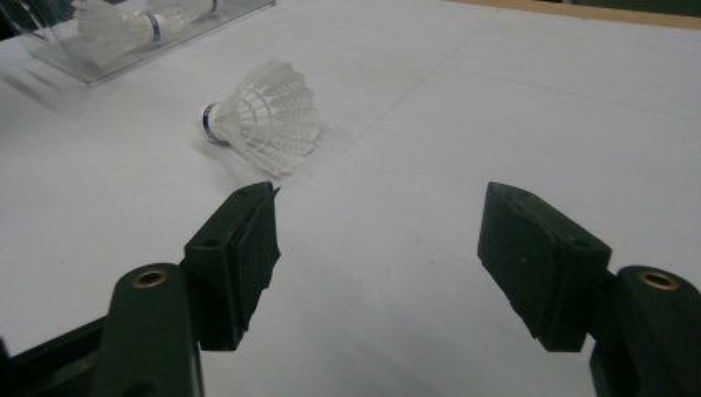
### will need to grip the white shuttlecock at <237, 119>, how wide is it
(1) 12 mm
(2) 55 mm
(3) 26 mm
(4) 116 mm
(2) 55 mm

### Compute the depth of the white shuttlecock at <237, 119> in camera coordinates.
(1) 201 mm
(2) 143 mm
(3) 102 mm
(1) 201 mm

